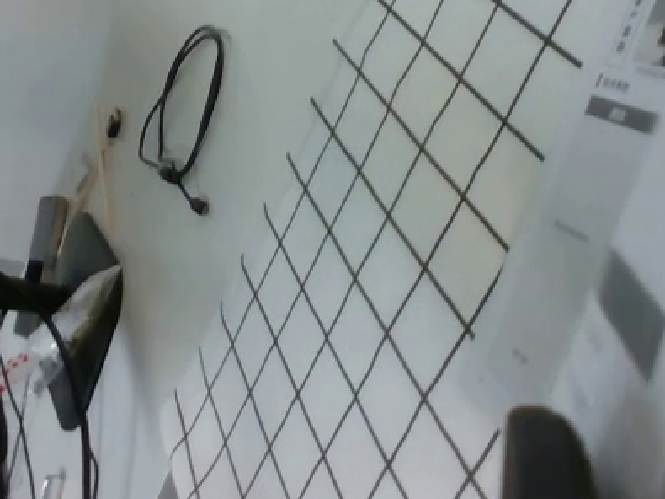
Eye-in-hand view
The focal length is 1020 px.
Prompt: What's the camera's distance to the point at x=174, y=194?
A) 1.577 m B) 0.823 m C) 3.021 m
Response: B) 0.823 m

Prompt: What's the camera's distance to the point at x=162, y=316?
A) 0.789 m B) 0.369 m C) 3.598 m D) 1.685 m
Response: A) 0.789 m

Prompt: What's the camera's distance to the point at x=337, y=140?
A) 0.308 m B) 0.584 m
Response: B) 0.584 m

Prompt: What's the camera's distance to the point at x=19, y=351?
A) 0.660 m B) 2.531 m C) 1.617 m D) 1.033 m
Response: D) 1.033 m

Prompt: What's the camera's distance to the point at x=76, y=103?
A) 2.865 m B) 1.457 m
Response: B) 1.457 m

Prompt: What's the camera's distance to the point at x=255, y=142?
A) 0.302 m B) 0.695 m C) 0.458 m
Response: B) 0.695 m

